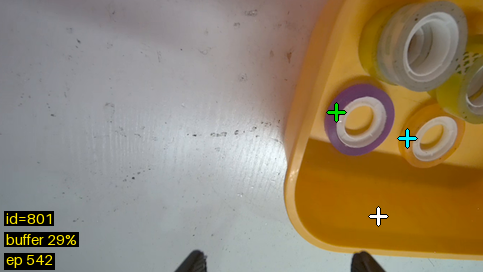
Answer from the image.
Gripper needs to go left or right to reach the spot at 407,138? Right.
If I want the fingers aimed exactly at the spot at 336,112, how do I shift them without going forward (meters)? 0.045m to the right, 0.019m up.
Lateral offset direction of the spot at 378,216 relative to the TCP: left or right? Right.
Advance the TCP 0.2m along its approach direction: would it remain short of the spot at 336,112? No.
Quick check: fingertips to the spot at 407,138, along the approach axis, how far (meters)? 0.111m.
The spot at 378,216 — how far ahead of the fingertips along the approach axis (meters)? 0.076m.
